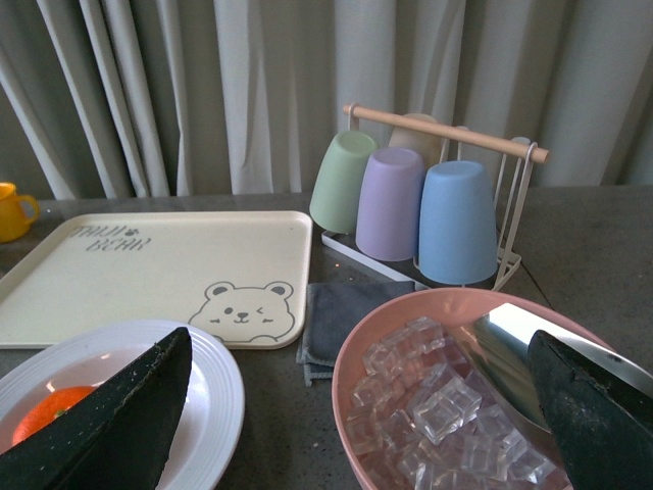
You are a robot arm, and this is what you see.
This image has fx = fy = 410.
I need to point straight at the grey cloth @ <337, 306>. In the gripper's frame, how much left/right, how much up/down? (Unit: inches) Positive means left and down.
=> (-0.1, 7.8)
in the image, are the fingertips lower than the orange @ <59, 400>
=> no
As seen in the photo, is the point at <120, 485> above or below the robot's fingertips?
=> below
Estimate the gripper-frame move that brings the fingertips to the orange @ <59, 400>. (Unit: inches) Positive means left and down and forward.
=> (7.6, 6.3, 4.4)
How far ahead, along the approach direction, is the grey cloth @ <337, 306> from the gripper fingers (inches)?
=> 10.5
